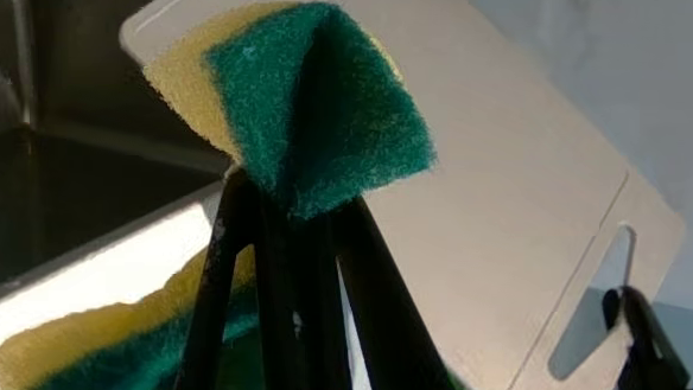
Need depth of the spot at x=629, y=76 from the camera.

0.628 m

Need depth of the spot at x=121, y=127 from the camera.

0.601 m

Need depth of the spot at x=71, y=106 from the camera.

0.615 m

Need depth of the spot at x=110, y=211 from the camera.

0.492 m

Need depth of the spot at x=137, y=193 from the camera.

0.524 m

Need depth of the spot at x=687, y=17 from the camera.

0.601 m

